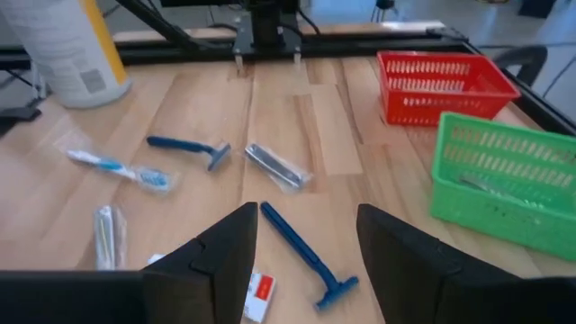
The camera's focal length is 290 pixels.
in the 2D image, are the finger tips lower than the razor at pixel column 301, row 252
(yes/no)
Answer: no
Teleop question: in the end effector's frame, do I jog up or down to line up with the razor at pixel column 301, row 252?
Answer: down
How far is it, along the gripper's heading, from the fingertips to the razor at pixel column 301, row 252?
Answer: roughly 109 mm
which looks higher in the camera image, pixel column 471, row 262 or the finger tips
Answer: the finger tips
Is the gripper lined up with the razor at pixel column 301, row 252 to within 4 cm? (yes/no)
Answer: no
